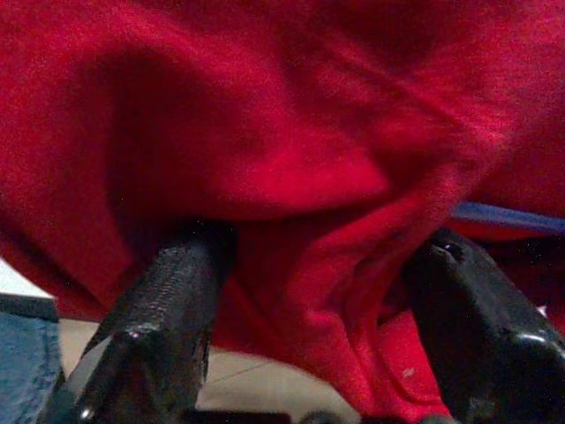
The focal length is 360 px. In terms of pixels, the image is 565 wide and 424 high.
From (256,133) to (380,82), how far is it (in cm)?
2.7

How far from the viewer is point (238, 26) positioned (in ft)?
0.219

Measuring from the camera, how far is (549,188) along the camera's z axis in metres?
0.091

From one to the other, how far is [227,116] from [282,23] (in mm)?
20

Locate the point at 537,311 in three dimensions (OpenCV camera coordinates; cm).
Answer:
(4.5, 1.8, 6.3)

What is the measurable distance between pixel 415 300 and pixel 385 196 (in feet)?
0.094

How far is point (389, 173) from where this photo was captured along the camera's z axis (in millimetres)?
76

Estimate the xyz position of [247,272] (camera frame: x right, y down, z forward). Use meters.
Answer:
(-0.010, 0.018, 0.102)

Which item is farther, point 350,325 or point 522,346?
point 350,325

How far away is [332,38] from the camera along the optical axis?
67 mm

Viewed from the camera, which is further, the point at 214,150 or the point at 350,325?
the point at 350,325

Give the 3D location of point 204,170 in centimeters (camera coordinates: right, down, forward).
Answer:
(-1.7, -0.8, 7.6)

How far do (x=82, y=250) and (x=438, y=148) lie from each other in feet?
0.281

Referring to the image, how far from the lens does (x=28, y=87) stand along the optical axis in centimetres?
6.8

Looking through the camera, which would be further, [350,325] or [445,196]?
[350,325]

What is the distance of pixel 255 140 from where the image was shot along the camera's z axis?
7.4cm

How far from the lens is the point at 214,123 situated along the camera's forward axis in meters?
0.071

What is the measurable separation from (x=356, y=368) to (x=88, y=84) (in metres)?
0.103

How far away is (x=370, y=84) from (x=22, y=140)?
0.070 metres

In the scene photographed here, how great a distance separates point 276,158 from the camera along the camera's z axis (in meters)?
0.076

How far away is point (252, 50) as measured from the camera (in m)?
0.068
